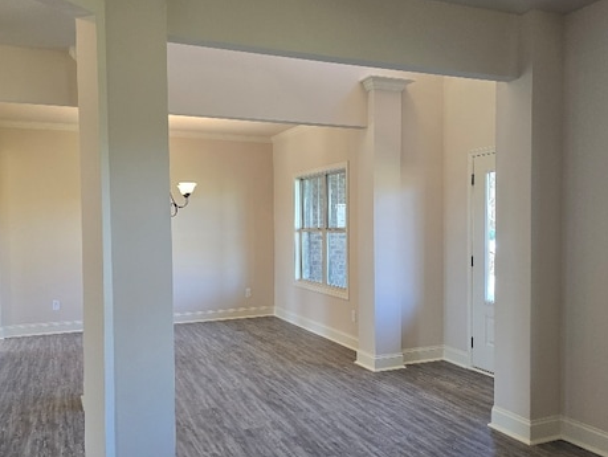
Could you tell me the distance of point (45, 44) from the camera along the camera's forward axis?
4.15 metres

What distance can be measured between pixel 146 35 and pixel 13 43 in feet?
7.11

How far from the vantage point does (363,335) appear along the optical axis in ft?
18.2

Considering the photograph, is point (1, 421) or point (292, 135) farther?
point (292, 135)

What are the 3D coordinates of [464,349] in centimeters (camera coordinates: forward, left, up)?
(541, -163, -123)

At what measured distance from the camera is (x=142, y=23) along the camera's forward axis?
8.44 feet

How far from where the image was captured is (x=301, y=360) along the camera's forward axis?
18.6 ft

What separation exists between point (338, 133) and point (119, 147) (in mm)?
4159

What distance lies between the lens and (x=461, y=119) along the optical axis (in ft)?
17.9

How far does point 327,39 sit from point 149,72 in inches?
41.1

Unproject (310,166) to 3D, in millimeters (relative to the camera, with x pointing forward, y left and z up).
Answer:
(7178, -93, 825)

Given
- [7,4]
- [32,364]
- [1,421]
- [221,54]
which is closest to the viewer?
[7,4]

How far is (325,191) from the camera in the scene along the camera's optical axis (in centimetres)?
694

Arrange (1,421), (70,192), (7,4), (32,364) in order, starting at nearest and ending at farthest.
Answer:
(7,4)
(1,421)
(32,364)
(70,192)

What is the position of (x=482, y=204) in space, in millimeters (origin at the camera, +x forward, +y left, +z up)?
(5170, -1734, 229)

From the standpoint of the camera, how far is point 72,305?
7234 millimetres

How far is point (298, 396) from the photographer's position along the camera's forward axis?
451 centimetres

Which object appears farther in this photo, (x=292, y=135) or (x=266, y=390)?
(x=292, y=135)

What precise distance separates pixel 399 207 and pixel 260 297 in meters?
3.60

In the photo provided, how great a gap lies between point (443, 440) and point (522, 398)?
60 cm

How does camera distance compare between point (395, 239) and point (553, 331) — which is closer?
point (553, 331)

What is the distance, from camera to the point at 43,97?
432 cm

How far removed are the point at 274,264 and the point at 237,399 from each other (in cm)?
406
